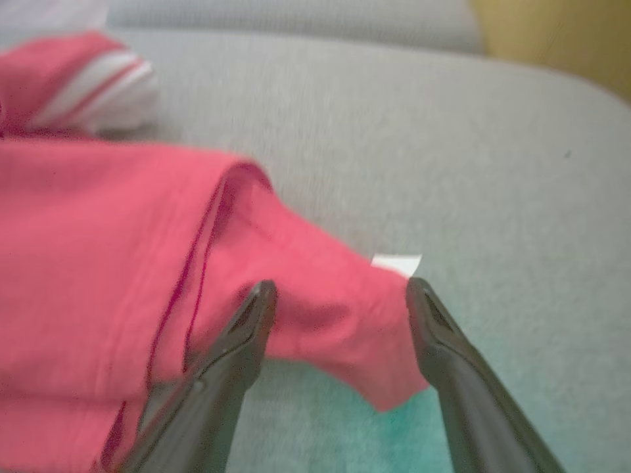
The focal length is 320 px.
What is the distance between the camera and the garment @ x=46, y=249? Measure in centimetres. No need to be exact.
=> 12cm
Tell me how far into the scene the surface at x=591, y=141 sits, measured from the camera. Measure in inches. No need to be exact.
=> 10in
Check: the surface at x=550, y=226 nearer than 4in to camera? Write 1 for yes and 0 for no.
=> 0
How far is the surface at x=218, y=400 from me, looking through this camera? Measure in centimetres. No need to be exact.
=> 7cm
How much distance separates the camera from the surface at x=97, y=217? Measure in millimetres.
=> 128mm
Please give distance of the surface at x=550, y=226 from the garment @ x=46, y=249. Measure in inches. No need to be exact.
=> 10in
